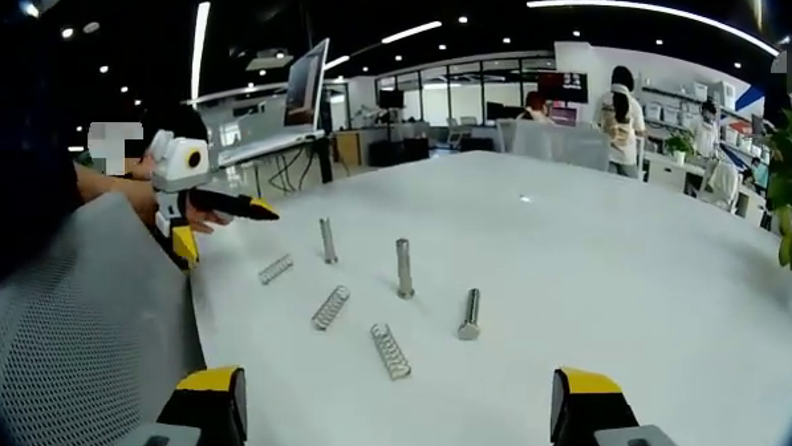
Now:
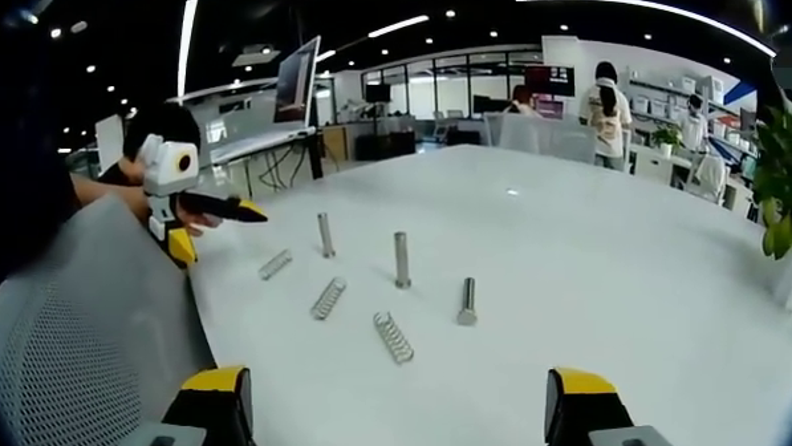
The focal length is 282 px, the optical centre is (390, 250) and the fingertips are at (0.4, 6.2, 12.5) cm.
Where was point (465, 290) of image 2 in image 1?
[469, 302]
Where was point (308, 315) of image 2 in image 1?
[308, 324]
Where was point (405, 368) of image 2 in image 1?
[401, 384]
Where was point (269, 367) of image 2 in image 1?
[264, 376]
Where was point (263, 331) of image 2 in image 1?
[260, 338]
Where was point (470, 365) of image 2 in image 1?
[469, 384]
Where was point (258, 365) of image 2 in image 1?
[254, 371]
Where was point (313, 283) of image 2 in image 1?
[315, 290]
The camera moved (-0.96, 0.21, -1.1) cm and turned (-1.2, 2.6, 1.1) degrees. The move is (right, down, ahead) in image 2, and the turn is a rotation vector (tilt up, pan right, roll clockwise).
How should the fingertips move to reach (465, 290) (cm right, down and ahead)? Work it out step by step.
Match in image 1: (469, 302)
Lens distortion: small
With the camera's turn undone = (469, 302) rotated by (1.2, -2.6, -1.1) degrees = (456, 294)
Disparity in x = 456 - 465 = -9 px, too small to triangulate
Depth: about 26.1 cm
Right of the camera: about 7.2 cm
Down from the camera: about 3.8 cm
From the fingertips = (right, down, depth) - fingertips = (7.2, 3.8, 26.1) - (0.4, 6.2, 12.5) = (6.8, -2.4, 13.6) cm
Would the fingertips close on that exact spot? no
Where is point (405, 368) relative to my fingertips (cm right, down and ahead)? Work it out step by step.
Match in image 1: (401, 384)
Lens distortion: small
With the camera's turn undone = (401, 384) rotated by (1.2, -2.6, -1.1) degrees = (391, 377)
Disparity in x = 391 - 405 = -14 px
Pixels from centre = 391 - 390 = 1 px
Depth = (focal length * move right - pixels from centre * move ahead) / disparity = (282 * (-0.96) - 1 * (-1.1)) / (-14) = (-270.72 - (-1.1)) / (-14) = -269.62 / (-14) = 19.3 cm
Right of the camera: about 1.1 cm
Down from the camera: about 8.6 cm
From the fingertips = (right, down, depth) - fingertips = (1.1, 8.6, 19.3) - (0.4, 6.2, 12.5) = (0.7, 2.4, 6.8) cm
Would the fingertips close on that exact spot? no
